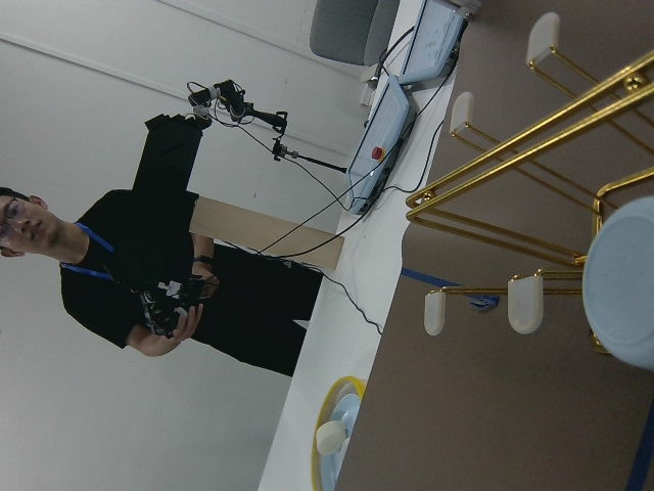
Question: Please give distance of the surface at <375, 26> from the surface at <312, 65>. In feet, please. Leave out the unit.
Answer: 1.9

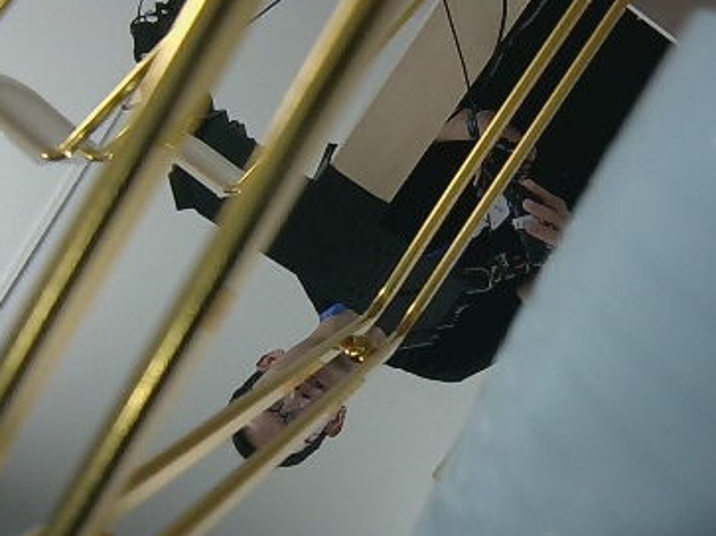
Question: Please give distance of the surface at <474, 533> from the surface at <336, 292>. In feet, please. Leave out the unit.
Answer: 3.7

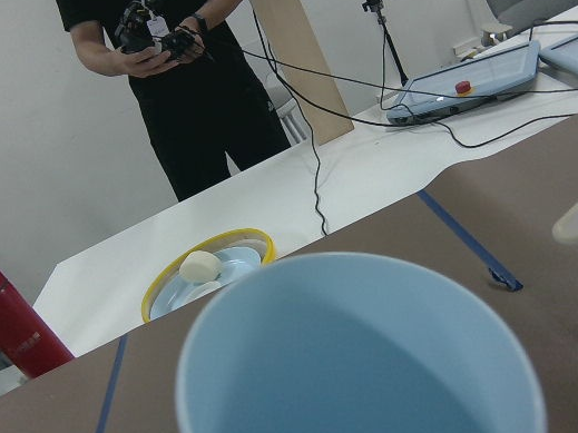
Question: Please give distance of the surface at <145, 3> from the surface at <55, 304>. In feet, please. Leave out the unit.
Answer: 2.2

